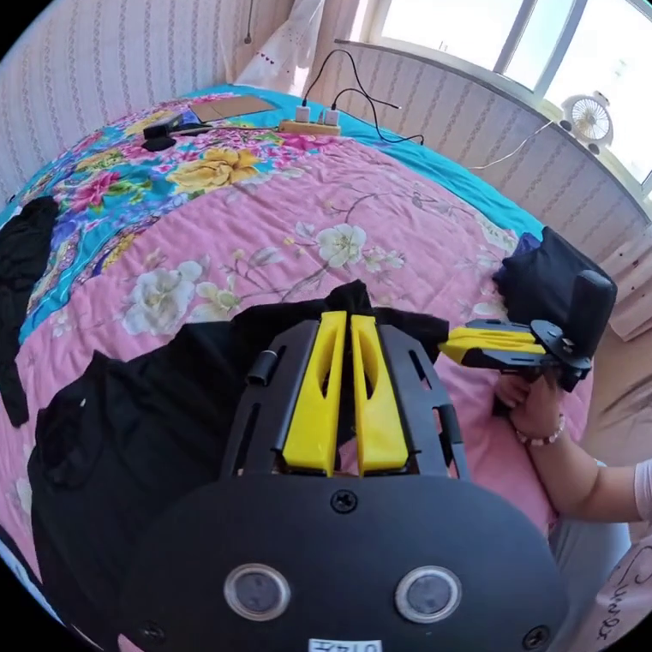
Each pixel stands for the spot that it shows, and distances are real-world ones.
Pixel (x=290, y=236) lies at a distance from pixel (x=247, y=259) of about 0.080 metres.
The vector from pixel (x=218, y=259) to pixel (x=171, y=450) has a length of 0.254 metres.
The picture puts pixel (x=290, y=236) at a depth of 0.366 metres.
